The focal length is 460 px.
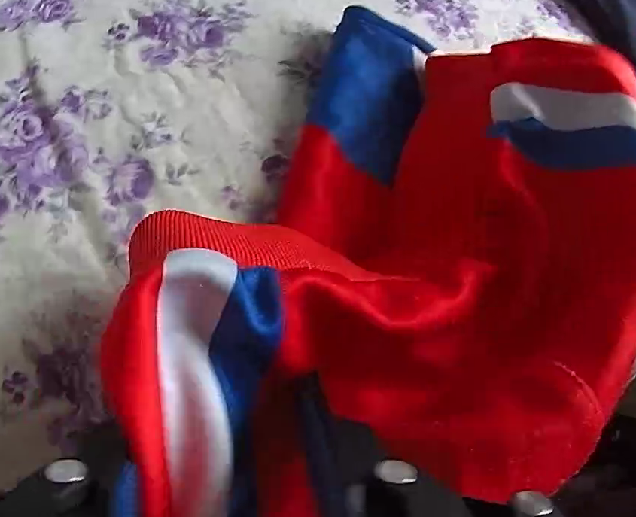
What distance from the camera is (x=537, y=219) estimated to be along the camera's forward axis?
0.139 m

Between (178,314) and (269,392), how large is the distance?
0.099ft

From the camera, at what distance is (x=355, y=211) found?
18.3 centimetres

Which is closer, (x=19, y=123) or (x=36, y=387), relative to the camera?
(x=36, y=387)

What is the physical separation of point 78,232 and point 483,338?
141mm

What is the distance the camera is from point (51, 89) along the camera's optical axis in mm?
163

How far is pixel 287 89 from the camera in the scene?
0.198m

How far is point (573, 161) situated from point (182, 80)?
0.516 ft

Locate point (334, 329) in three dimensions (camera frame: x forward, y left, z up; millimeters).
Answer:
(116, -4, -18)

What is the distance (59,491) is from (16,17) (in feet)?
0.707

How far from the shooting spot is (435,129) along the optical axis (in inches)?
7.22

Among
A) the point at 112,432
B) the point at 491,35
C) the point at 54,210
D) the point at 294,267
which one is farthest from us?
the point at 491,35

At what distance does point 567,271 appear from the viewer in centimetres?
12.8

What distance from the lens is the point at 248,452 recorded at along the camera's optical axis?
4.12 inches

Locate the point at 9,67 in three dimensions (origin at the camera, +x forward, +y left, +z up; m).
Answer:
(0.160, 0.133, 0.088)

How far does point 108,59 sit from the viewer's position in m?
0.176

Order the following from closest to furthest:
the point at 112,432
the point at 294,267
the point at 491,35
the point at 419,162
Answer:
the point at 112,432, the point at 294,267, the point at 419,162, the point at 491,35

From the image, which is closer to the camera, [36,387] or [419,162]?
[36,387]

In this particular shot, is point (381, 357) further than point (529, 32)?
No

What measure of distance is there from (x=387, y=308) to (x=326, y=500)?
0.177 ft

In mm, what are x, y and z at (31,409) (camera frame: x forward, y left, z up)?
(127, 93, -51)

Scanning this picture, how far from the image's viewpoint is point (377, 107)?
19.7cm

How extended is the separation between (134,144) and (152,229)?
69 millimetres
